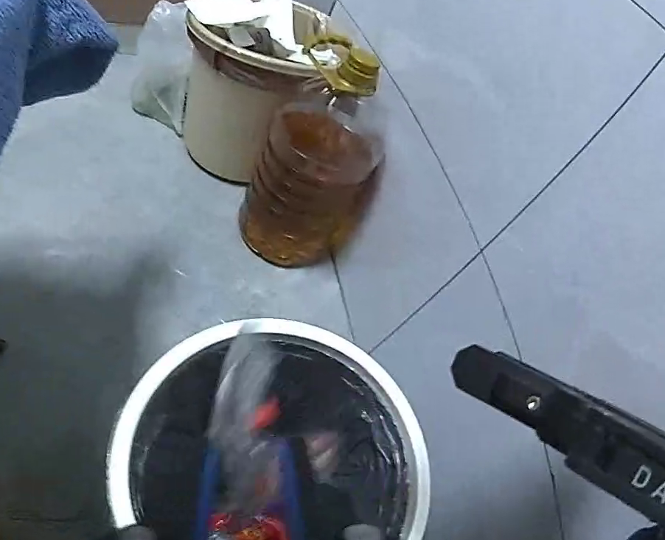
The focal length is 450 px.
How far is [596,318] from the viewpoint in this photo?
0.325 m

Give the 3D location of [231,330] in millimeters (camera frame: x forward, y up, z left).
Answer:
(337, -46, 76)

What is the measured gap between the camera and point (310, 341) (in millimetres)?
367

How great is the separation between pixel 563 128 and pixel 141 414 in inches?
16.39

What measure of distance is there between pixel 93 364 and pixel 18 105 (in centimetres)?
39.9

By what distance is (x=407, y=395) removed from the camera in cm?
56.0

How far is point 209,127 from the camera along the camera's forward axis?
0.695 meters

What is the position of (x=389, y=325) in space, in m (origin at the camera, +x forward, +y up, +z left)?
(0.609, -0.073, -0.078)

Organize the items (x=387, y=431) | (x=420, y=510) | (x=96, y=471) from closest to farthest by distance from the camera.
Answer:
(x=420, y=510) < (x=387, y=431) < (x=96, y=471)

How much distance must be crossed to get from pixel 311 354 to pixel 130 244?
40.7cm

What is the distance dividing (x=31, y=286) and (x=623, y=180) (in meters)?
0.703

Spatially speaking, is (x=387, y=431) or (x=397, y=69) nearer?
(x=387, y=431)

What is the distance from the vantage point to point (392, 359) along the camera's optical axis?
1.955 ft

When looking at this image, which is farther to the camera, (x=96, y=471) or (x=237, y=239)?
(x=237, y=239)

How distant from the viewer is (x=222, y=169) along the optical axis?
2.480ft

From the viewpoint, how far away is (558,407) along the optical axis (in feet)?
0.429

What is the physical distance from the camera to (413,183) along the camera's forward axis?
0.571m

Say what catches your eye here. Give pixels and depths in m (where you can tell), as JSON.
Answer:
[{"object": "clear plastic wrapper", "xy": [248, 418]}, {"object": "white bin", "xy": [138, 404], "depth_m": 0.278}]
